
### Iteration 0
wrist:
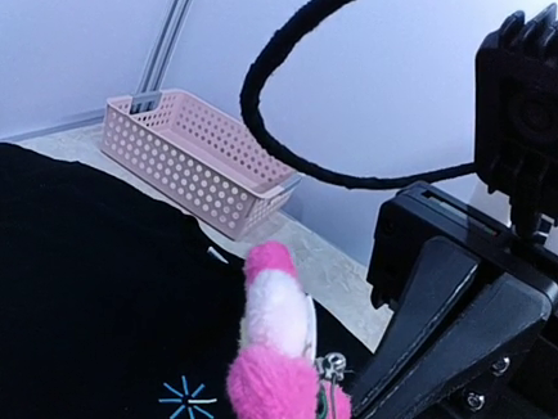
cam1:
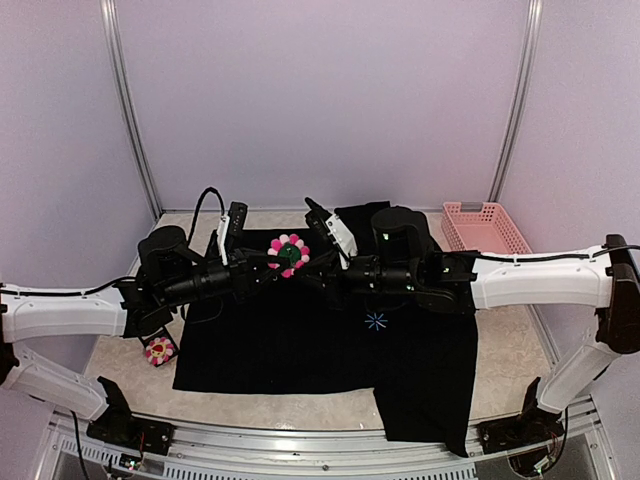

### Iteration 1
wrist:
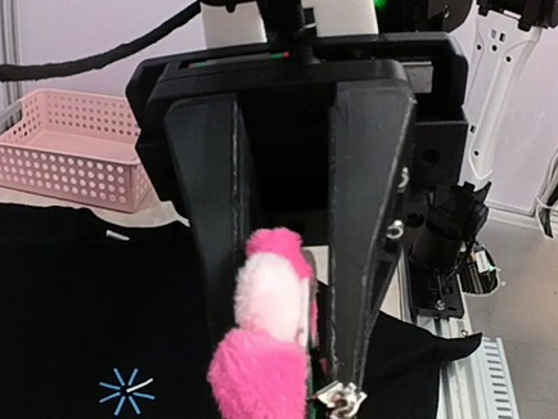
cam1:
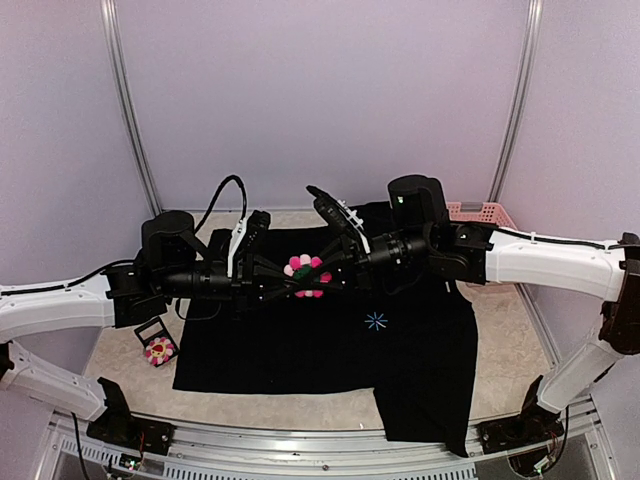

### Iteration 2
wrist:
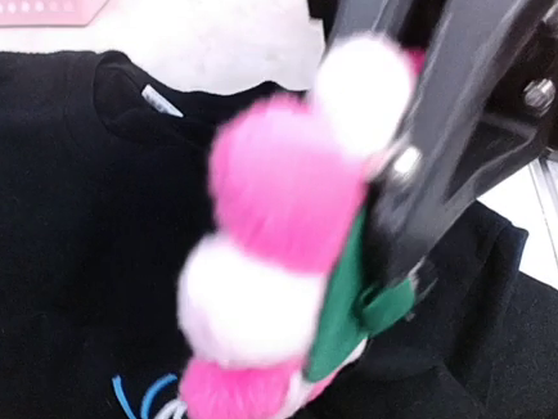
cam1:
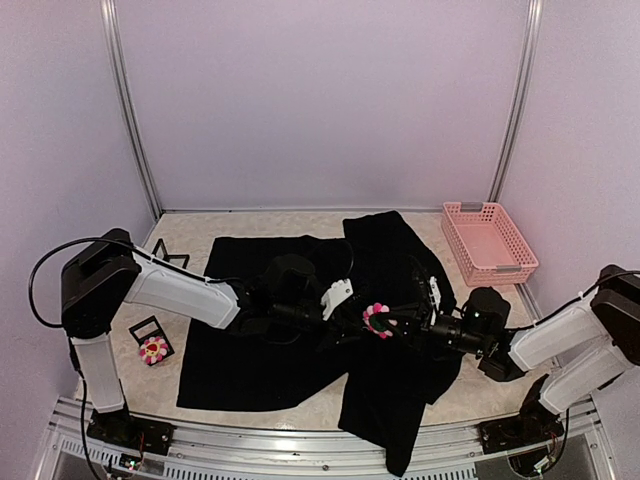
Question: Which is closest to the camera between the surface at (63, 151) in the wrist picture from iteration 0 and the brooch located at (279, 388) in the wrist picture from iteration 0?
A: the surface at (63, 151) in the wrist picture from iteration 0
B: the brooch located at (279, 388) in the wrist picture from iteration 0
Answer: B

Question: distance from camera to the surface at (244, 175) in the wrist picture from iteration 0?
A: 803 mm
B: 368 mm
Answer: A

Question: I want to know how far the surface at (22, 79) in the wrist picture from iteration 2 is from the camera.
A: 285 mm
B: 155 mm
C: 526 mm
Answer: A

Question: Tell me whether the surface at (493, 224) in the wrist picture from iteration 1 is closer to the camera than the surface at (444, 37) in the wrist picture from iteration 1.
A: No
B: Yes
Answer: A

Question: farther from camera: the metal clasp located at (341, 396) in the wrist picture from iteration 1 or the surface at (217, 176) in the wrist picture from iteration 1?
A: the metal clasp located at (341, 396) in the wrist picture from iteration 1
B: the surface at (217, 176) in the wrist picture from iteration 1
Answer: B

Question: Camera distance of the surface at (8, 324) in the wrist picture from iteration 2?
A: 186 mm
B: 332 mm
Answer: A

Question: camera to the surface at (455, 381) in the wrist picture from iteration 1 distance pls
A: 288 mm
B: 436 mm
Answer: B

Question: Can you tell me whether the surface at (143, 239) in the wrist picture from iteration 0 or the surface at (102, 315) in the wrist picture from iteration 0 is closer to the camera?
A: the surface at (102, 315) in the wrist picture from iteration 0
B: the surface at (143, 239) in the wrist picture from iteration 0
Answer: A

